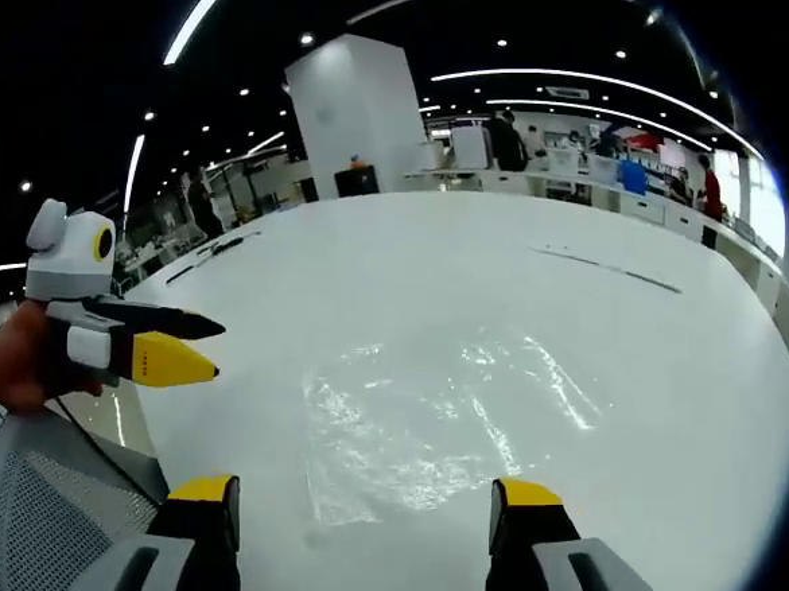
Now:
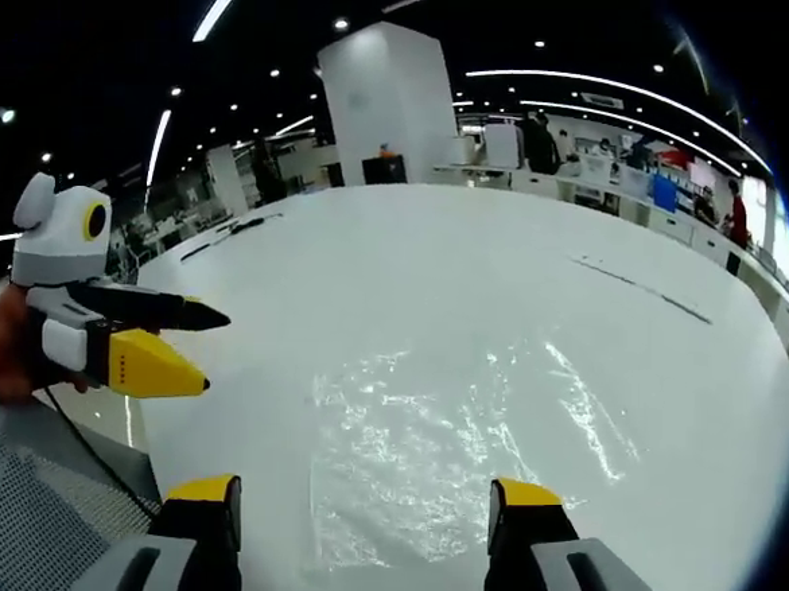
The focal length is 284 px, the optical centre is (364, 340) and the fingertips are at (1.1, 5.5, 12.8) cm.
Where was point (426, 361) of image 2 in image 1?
[404, 350]
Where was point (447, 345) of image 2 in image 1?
[422, 336]
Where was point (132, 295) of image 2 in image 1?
[138, 309]
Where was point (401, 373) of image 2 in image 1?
[383, 363]
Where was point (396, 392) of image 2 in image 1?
[377, 379]
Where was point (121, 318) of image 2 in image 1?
[137, 325]
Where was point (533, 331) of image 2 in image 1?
[502, 318]
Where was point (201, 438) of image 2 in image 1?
[204, 435]
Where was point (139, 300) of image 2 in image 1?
[144, 313]
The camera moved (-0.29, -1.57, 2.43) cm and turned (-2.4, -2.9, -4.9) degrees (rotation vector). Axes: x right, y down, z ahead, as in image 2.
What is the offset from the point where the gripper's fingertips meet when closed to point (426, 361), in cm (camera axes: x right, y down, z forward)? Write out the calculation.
Same point in image 1: (404, 350)
Lens distortion: small
Without the rotation = (404, 350) rotated by (2.4, 2.9, 4.9) degrees = (418, 342)
Disparity in y = 342 - 361 = -19 px
Pixels from centre = 342 - 340 = 2 px
Depth = (focal length * move down - pixels from centre * move ahead) / disparity = (284 * (-1.57) - 2 * 2.43) / (-19) = (-445.88 - 4.86) / (-19) = -450.74 / (-19) = 23.7 cm
Right of the camera = (x - centre x) * depth / focal length = (426 - 364) * 23.7 / 284 = 5.2 cm
Down from the camera = (y - centre y) * depth / focal length = (361 - 340) * 23.7 / 284 = 1.8 cm
Offset = (right, down, depth) - fingertips = (5.2, 1.8, 23.7) - (1.1, 5.5, 12.8) = (4.1, -3.7, 10.9) cm
Between the fingers? no
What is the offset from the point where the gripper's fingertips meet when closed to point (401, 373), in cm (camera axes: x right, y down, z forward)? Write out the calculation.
Same point in image 1: (383, 363)
Lens distortion: small
Without the rotation = (383, 363) rotated by (2.4, 2.9, 4.9) degrees = (396, 353)
Disparity in y = 353 - 373 = -20 px
Pixels from centre = 353 - 340 = 13 px
Depth = (focal length * move down - pixels from centre * move ahead) / disparity = (284 * (-1.57) - 13 * 2.43) / (-20) = (-445.88 - 31.59) / (-20) = -477.47 / (-20) = 23.9 cm
Right of the camera = (x - centre x) * depth / focal length = (401 - 364) * 23.9 / 284 = 3.1 cm
Down from the camera = (y - centre y) * depth / focal length = (373 - 340) * 23.9 / 284 = 2.8 cm
Offset = (right, down, depth) - fingertips = (3.1, 2.8, 23.9) - (1.1, 5.5, 12.8) = (2.0, -2.7, 11.1) cm
Between the fingers? no
